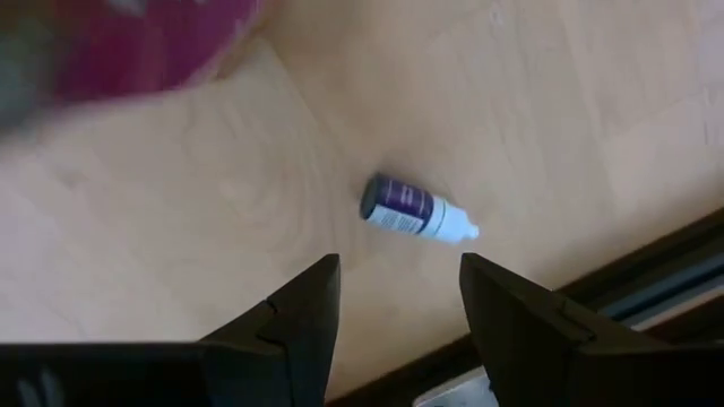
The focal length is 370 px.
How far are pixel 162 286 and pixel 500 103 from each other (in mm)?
163

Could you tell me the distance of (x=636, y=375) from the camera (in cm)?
4.6

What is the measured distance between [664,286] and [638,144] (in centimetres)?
7.1

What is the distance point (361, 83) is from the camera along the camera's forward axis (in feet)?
0.44

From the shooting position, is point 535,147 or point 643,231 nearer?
point 535,147

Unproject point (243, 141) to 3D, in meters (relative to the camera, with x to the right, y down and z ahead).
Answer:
(-0.045, -0.024, 0.137)

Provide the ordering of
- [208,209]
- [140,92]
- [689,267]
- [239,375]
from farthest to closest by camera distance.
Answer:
[689,267] → [208,209] → [140,92] → [239,375]

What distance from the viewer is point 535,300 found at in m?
0.07

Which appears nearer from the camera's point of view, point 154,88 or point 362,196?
point 154,88

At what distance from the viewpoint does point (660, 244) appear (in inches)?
6.91

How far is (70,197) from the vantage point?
0.458 feet

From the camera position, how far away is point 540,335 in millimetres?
66

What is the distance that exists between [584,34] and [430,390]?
0.17m

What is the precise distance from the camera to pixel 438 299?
17.7 cm

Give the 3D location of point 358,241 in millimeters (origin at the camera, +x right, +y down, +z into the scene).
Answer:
(-2, 15, 160)

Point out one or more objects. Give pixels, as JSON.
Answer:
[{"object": "pink box", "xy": [125, 45]}]

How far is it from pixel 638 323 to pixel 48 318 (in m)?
0.28

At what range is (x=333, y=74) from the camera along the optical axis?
0.430ft
